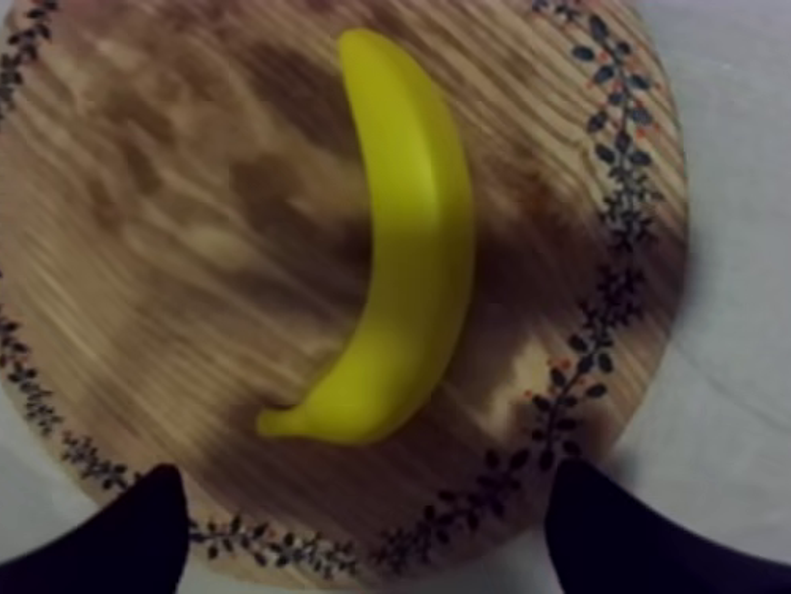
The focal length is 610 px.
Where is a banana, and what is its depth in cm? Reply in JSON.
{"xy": [374, 386], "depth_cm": 20.0}
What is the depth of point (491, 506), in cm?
22.4
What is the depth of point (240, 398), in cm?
25.1
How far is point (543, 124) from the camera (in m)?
0.191
